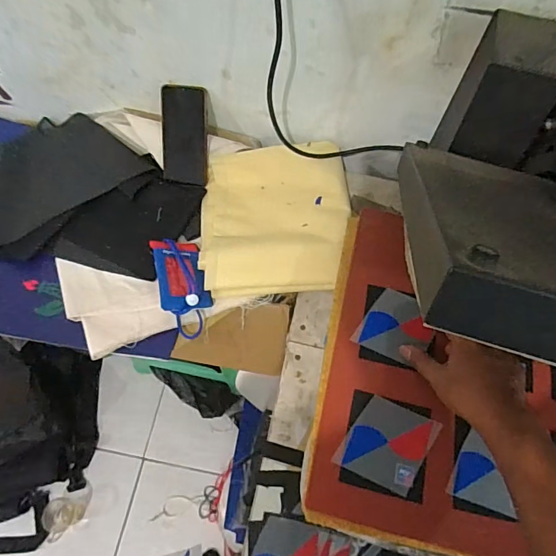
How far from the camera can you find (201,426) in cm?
118.6

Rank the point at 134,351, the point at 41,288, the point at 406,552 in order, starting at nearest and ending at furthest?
the point at 406,552 → the point at 134,351 → the point at 41,288

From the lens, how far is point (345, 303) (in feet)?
1.83

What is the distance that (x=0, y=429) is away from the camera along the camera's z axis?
1.08 meters

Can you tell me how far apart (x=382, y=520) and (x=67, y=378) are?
0.99 meters

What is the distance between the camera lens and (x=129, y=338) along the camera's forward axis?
646 mm

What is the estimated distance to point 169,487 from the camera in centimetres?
114.5

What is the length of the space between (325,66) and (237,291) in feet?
1.17

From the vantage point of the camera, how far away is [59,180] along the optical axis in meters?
0.78

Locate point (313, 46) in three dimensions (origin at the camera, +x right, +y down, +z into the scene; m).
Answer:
(0.050, -0.326, 0.625)

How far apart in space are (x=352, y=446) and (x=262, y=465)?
0.18m

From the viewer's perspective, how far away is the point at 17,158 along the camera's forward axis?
2.636 feet

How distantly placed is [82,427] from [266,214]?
823mm

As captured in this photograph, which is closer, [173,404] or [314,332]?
[314,332]

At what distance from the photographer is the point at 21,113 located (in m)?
0.86

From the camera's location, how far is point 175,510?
1122mm

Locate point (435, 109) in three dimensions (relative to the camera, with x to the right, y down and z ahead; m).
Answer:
(0.244, -0.261, 0.687)

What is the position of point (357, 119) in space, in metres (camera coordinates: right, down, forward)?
(0.133, -0.264, 0.739)

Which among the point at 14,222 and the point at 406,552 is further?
the point at 14,222

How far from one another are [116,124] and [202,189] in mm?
216

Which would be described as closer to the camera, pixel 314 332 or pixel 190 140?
pixel 314 332

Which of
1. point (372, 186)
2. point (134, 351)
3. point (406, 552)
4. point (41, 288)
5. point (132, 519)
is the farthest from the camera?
point (132, 519)

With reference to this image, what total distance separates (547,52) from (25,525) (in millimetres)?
1382
